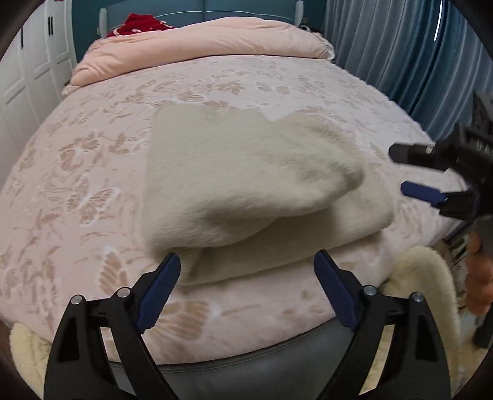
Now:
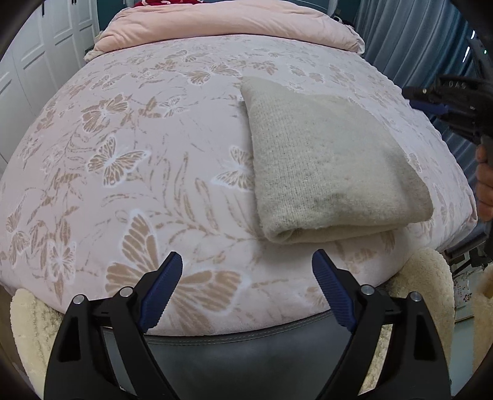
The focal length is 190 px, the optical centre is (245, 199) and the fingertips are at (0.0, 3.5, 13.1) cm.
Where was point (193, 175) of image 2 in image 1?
[158, 211]
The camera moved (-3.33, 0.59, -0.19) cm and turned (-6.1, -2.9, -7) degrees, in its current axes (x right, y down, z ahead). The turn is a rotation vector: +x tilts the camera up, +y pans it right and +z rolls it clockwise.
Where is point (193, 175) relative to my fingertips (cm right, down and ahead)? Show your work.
In image 1: (158, 211)
Lens distortion: too large to triangulate
Depth ~ 23.0 cm
Right of the camera ~ -6.6 cm
Down from the camera ~ -3.0 cm
Offset = (right, down, depth) - fingertips = (-6.6, -3.0, 23.0) - (0.0, 3.5, 13.1) = (-6.6, -6.5, 9.9) cm
Between the fingers? no
